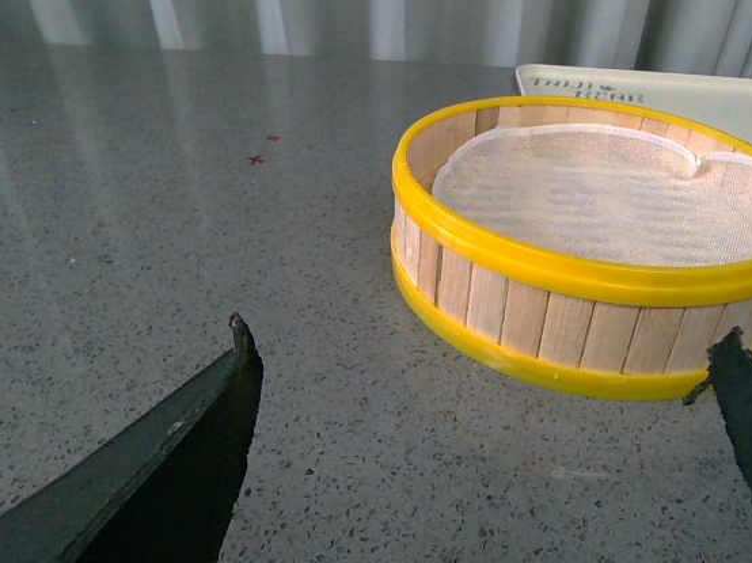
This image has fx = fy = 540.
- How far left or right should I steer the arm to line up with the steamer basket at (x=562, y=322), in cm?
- It's 4.3 cm right.
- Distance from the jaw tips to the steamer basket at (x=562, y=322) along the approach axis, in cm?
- Estimated 9.6 cm.
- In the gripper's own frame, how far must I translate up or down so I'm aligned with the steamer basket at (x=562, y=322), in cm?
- Move 6.6 cm down.
